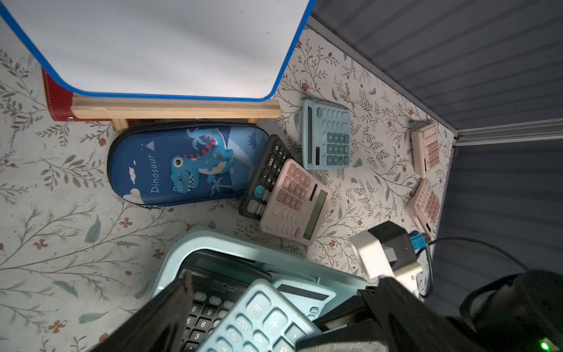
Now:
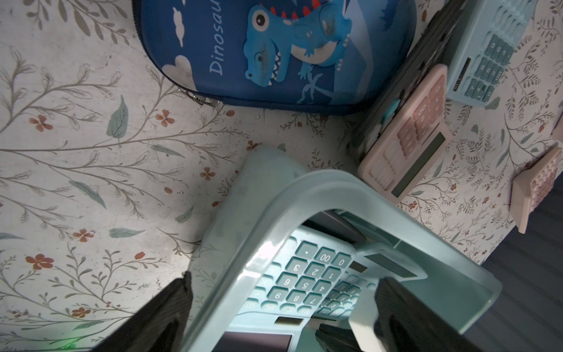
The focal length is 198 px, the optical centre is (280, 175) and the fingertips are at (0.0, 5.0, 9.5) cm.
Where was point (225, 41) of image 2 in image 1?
[159, 175]
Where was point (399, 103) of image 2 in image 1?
[262, 185]
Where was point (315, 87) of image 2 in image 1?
[219, 185]
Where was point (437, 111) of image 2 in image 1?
[304, 180]
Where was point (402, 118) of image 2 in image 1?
[275, 191]
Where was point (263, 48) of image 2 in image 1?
[181, 174]
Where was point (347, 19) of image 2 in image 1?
[228, 149]
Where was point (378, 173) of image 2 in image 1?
[275, 226]
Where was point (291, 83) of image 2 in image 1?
[203, 186]
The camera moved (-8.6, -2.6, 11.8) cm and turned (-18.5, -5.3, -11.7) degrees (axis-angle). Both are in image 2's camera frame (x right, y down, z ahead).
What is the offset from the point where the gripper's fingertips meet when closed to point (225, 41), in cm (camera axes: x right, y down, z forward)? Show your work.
Same point in image 1: (159, 175)
Lens distortion: small, but non-square pixels can throw off triangulation
Depth by eye ≈ 14.0 cm
Right of the camera ≈ -3.9 cm
Down from the camera ≈ -8.9 cm
From the fingertips = (right, down, depth) − fingertips = (-3.9, -8.9, 14.0) − (0.0, 5.0, 9.5) = (-3.9, -13.9, 4.5) cm
Would closing now pinch that exact spot? no
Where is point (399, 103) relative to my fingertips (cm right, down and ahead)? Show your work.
Same point in image 1: (262, 185)
Lens distortion: small
With the camera's turn undone = (262, 185) rotated by (18.5, 5.3, 11.7) degrees = (285, 118)
Shift in x = 285 − 399 = -114 px
Pixels from centre = 285 − 280 = 5 px
Depth = (focal length × move right − pixels from centre × move ahead) / shift = (198 × (-8.6) − 5 × 11.8) / (-114) = (-1702.8 − 59) / (-114) = -1761.8 / (-114) = 15.5 cm
Right of the camera ≈ 9.3 cm
Down from the camera ≈ -5.3 cm
From the fingertips = (right, down, depth) − fingertips = (9.3, -5.3, 15.5) − (0.0, 5.0, 9.5) = (9.3, -10.3, 6.0) cm
Would closing now pinch that exact spot? no
